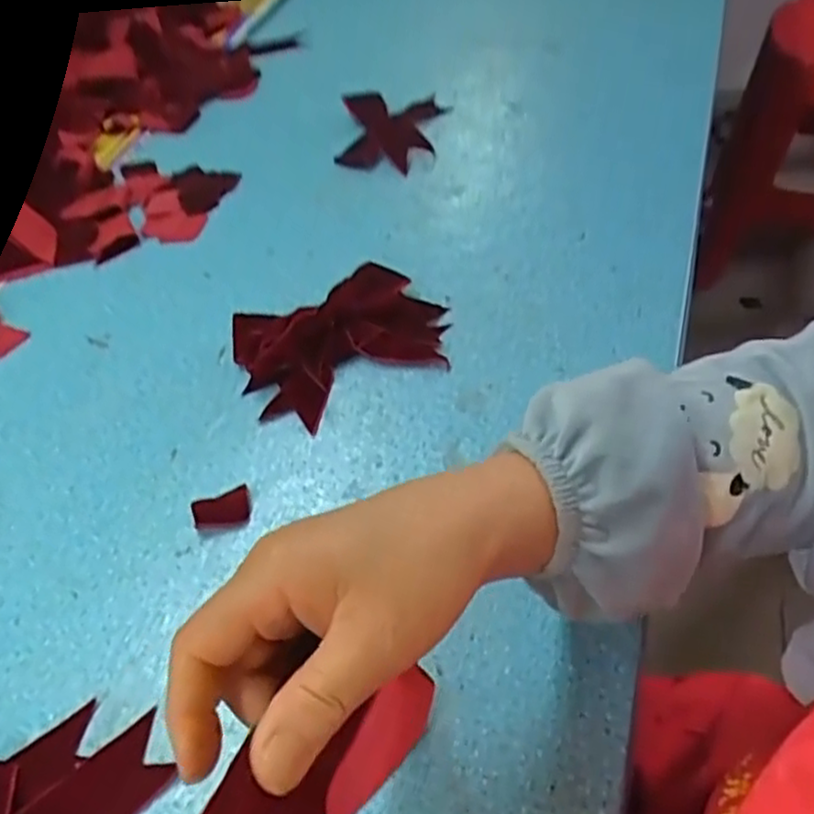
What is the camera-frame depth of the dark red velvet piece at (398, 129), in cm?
72.0
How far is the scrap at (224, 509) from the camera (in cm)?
44.7
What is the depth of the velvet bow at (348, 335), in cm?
52.1
